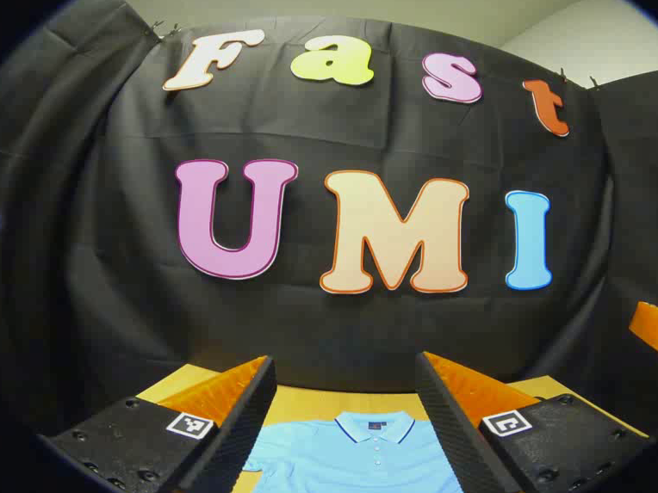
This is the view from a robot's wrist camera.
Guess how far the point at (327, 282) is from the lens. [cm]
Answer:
roughly 57.9 cm
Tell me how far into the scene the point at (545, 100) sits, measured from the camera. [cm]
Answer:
roughly 58.2 cm
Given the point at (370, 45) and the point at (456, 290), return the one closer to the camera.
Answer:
the point at (456, 290)
